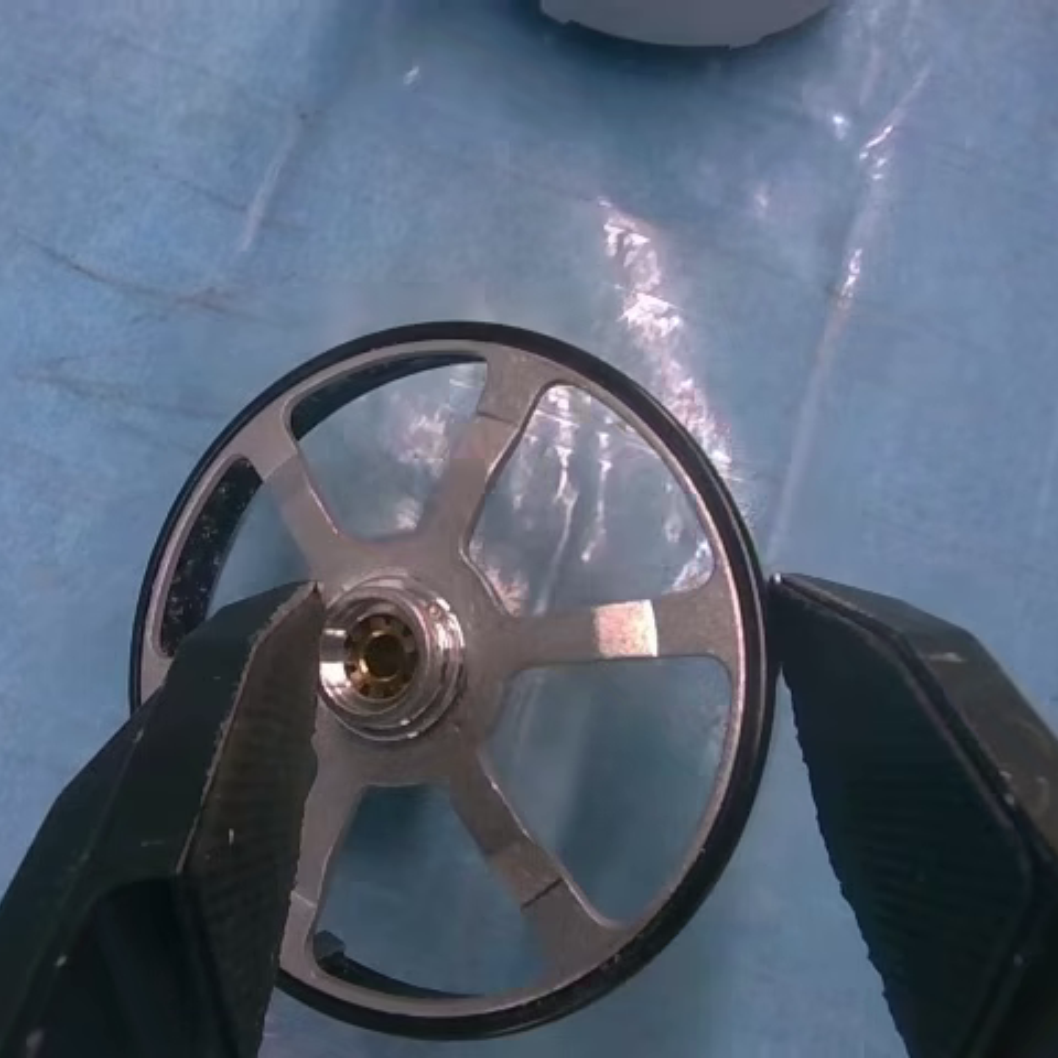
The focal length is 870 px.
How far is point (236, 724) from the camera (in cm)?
7.2
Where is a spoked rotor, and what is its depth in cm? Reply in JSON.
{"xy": [455, 673], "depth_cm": 10.3}
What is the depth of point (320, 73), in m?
0.160
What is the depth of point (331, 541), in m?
0.113
